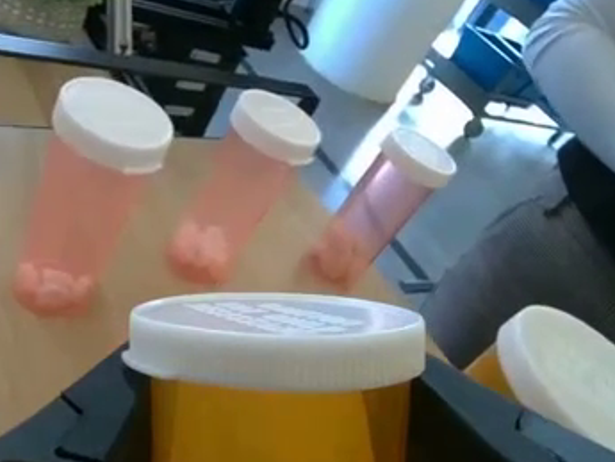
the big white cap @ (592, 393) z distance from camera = 14cm.
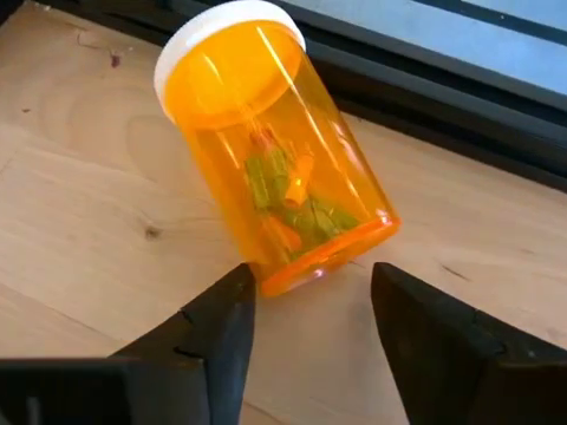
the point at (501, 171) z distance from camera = 14cm.
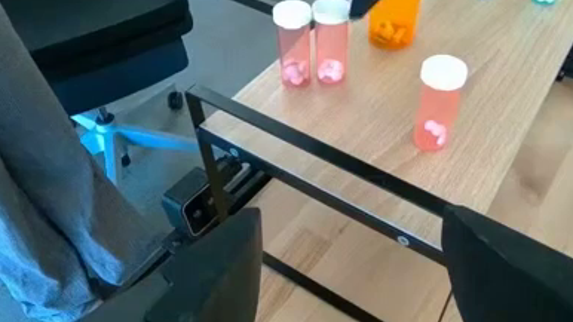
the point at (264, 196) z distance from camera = 48cm.
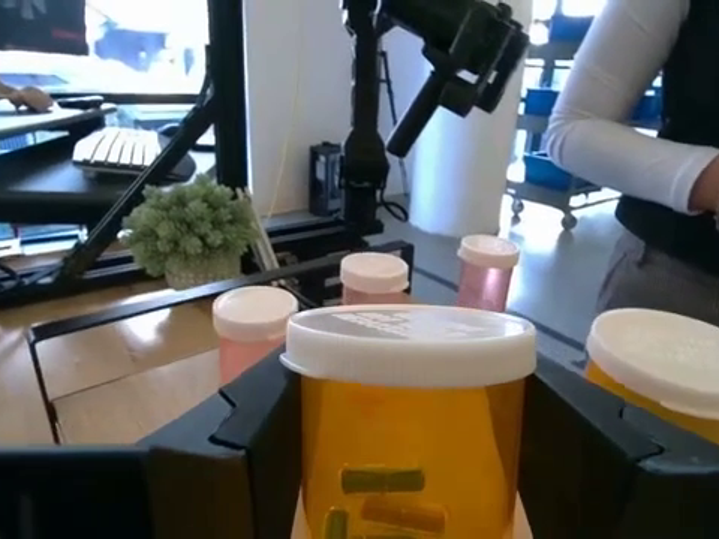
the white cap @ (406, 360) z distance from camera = 8cm.
